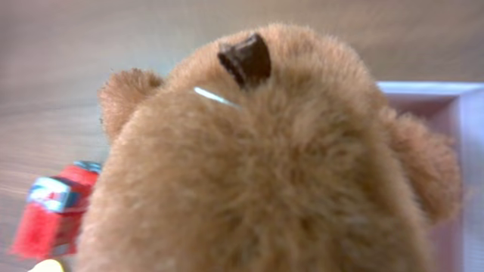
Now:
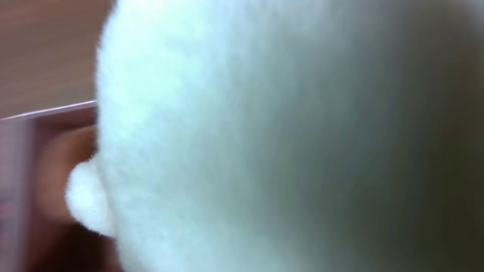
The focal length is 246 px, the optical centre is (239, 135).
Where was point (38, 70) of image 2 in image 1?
[162, 25]
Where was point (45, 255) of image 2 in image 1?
out of view
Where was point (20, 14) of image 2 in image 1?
out of view
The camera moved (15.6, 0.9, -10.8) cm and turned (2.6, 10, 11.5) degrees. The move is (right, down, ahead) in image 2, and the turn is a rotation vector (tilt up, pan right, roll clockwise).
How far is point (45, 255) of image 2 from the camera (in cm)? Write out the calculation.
Match in image 1: out of view, so can't triangulate
Depth by eye ≈ 28.0 cm
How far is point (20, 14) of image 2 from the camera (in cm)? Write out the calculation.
Match in image 1: out of view, so can't triangulate
Depth by eye ≈ 42.9 cm
